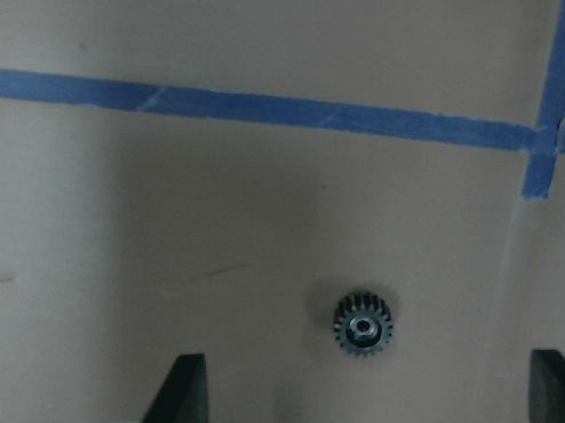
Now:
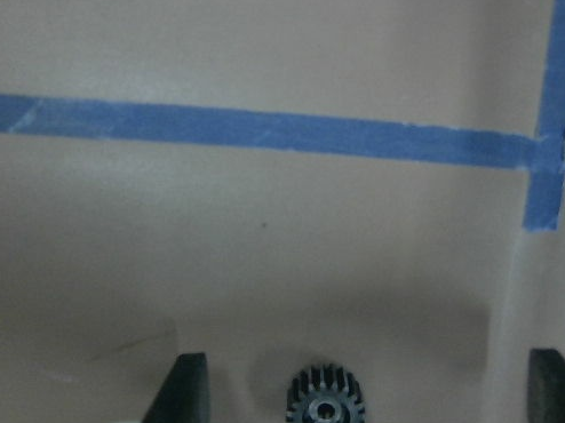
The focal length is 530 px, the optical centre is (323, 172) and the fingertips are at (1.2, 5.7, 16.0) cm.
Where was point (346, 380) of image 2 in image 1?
[379, 304]
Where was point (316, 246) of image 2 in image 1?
[362, 204]
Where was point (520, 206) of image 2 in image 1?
[520, 180]
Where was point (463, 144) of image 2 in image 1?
[479, 131]
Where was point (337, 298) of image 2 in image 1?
[376, 244]
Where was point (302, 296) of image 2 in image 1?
[349, 241]
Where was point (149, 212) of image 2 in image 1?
[238, 173]
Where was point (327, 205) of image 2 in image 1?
[372, 174]
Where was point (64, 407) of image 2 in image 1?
[168, 317]
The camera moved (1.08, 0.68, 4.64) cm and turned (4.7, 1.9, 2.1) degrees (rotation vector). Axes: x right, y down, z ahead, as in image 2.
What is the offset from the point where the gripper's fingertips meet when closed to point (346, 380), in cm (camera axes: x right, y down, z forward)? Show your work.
In image 1: (379, 304)
Lens distortion: small
Corrected for the turn = (379, 304) rotated by (-4.7, -1.9, -2.1) degrees = (368, 349)
Parallax in y = 349 - 380 = -31 px
Pixels from centre = 349 - 172 = 177 px
Depth = (focal length * move down - pixels from centre * move ahead) / parallax = (530 * 0.68 - 177 * 4.64) / (-31) = (360.4 - 821.28) / (-31) = -460.88 / (-31) = 14.9 cm
Right of the camera = (x - centre x) * depth / focal length = (346 - 323) * 14.9 / 530 = 0.6 cm
Down from the camera = (y - centre y) * depth / focal length = (380 - 172) * 14.9 / 530 = 5.8 cm
From the fingertips = (right, down, depth) - fingertips = (0.6, 5.8, 14.9) - (1.2, 5.7, 16.0) = (-0.6, 0.1, -1.1) cm
Would closing now pinch that exact spot? yes
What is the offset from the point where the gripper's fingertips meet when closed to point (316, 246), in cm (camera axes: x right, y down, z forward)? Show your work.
In image 1: (362, 204)
Lens distortion: small
Corrected for the turn = (362, 204) rotated by (-4.7, -1.9, -2.1) degrees = (347, 247)
Parallax in x = 347 - 316 = 31 px
Pixels from centre = 347 - 323 = 24 px
Depth = (focal length * move right - pixels from centre * move ahead) / parallax = (530 * 1.08 - 24 * 4.64) / 31 = (572.4 - 111.36) / 31 = 461.04 / 31 = 14.9 cm
Right of the camera = (x - centre x) * depth / focal length = (316 - 323) * 14.9 / 530 = -0.2 cm
Down from the camera = (y - centre y) * depth / focal length = (246 - 172) * 14.9 / 530 = 2.1 cm
From the fingertips = (right, down, depth) - fingertips = (-0.2, 2.1, 14.9) - (1.2, 5.7, 16.0) = (-1.4, -3.6, -1.1) cm
Would closing now pinch that exact spot? no
